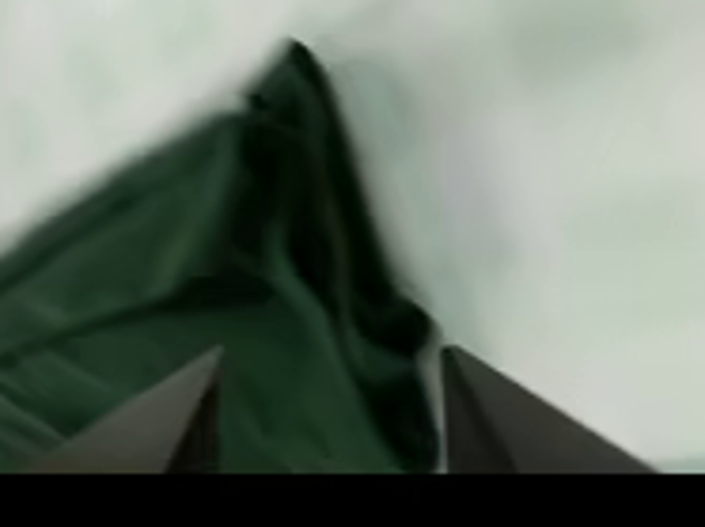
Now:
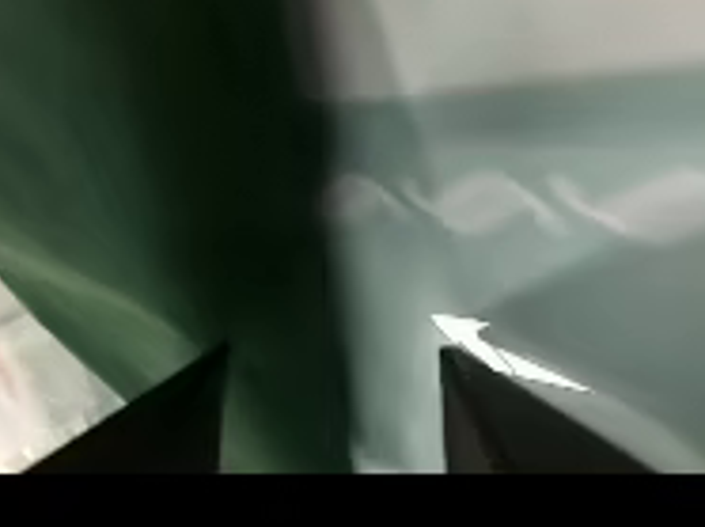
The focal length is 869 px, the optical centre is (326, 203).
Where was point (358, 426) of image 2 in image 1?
out of view
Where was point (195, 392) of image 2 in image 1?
on the gripper
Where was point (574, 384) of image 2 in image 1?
out of view
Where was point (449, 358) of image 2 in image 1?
on the gripper
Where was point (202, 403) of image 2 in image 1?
on the gripper
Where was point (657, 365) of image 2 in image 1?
out of view
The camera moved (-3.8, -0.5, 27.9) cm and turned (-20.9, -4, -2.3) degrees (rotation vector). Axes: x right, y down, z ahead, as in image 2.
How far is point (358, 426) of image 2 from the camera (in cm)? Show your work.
Same point in image 1: out of view, so can't triangulate
Depth by eye: about 21.5 cm
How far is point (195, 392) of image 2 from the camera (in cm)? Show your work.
Same point in image 1: it moves with the camera, so can't triangulate
Depth by eye: about 16.5 cm
